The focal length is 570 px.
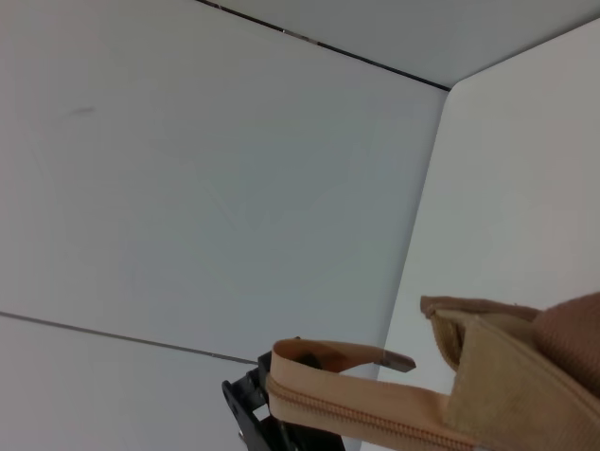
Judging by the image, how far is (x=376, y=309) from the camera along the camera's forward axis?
738 millimetres

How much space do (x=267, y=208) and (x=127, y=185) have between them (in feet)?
0.536

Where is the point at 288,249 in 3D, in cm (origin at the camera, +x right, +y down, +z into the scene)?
(-1.5, 3.0, 70.5)

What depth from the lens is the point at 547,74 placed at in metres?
0.561

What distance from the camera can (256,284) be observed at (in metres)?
0.696

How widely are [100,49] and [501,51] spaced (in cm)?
43.9

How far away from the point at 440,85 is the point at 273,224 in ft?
0.935

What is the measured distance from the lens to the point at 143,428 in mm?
664

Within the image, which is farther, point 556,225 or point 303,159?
point 303,159

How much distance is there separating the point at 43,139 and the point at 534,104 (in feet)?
1.683

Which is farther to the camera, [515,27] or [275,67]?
[275,67]

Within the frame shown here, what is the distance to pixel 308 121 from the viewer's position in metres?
0.709

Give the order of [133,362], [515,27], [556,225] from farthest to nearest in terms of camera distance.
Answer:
1. [133,362]
2. [515,27]
3. [556,225]

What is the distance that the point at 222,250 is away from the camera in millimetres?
684

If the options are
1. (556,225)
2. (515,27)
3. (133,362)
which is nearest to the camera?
(556,225)

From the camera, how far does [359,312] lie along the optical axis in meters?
0.732

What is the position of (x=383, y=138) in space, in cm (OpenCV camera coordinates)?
(10.8, -11.1, 73.6)

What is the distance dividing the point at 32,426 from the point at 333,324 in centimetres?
35.8

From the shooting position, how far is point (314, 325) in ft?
2.352

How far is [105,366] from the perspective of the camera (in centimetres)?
65.0

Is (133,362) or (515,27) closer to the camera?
(515,27)

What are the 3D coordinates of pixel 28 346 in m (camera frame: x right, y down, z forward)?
(-0.293, 0.131, 0.629)

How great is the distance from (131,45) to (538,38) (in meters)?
0.436
